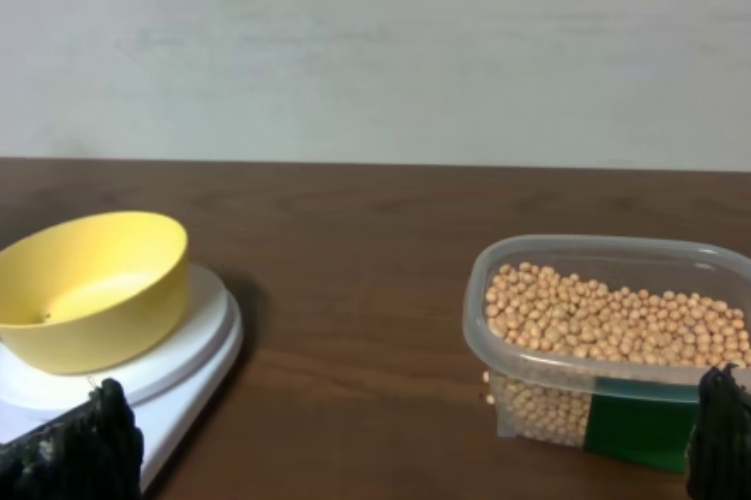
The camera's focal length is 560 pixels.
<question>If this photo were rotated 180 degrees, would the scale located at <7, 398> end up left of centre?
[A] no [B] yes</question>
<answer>A</answer>
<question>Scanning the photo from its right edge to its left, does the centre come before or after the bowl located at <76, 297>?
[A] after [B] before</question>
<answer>B</answer>
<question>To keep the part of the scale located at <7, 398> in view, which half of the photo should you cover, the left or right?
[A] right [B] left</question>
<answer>A</answer>
